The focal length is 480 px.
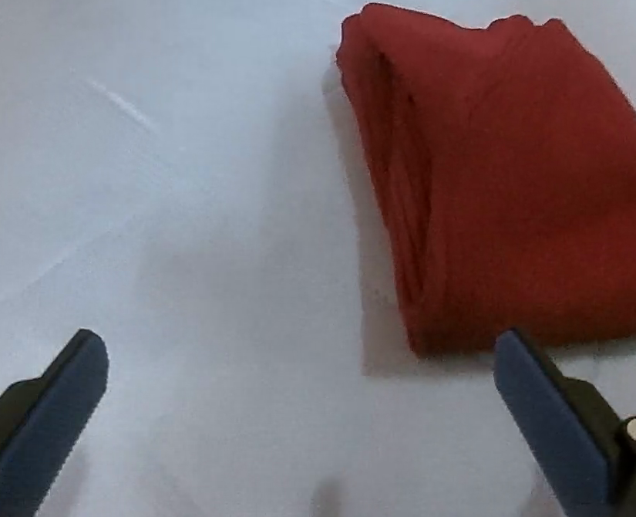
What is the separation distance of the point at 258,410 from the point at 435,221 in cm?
11.0

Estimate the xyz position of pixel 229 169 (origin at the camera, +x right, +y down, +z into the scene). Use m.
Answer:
(-0.052, -0.052, 0.274)

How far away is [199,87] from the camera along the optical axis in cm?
31.5

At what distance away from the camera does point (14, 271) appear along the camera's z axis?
0.210 metres

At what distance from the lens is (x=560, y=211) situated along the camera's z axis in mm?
216

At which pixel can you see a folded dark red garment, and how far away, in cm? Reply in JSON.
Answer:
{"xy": [519, 178], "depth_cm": 21.7}

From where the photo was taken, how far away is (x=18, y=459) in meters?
0.067

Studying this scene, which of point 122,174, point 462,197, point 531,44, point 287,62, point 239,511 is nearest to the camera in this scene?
point 239,511

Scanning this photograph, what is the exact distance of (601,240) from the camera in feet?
0.701

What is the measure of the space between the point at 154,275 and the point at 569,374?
0.722 feet

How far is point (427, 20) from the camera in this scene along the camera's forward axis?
29.4 cm

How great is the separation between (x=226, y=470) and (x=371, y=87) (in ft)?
0.755

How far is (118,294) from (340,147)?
16.4 cm

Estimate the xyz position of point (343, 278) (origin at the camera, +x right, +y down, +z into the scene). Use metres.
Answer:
(0.013, 0.010, 0.241)

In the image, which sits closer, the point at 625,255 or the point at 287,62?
the point at 625,255

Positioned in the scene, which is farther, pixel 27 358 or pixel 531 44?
pixel 531 44

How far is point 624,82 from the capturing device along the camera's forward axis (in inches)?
16.88

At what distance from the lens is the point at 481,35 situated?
0.964 feet
